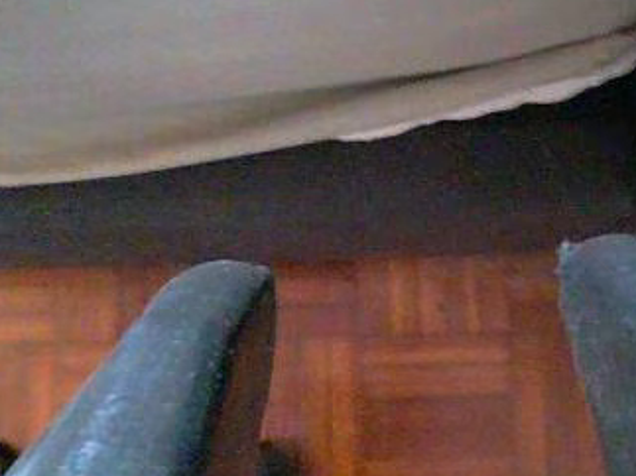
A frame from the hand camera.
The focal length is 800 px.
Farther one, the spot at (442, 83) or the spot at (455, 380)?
the spot at (455, 380)
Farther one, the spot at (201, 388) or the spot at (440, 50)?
the spot at (440, 50)
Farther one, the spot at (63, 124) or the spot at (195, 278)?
the spot at (63, 124)
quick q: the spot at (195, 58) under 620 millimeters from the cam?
yes
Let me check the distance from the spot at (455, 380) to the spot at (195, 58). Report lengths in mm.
450 millimeters
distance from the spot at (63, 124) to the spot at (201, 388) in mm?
332 millimeters
